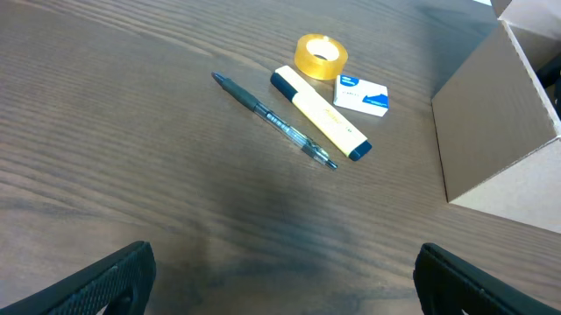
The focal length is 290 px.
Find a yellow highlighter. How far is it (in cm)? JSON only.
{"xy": [347, 138], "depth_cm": 24.8}
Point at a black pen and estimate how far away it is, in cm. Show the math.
Pixel: (246, 99)
Opposite edges: (213, 73), (336, 167)
Size in pixels = √((336 - 213)² + (167 - 73)²) = 155 px
Physical size ≈ 14.4 cm
Distance from the camera = focal length · physical size / size in pixels = 290 · 14.4 / 155 = 26.9 cm
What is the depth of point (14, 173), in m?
0.188
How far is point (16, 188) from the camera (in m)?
0.183
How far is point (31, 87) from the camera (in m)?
0.225
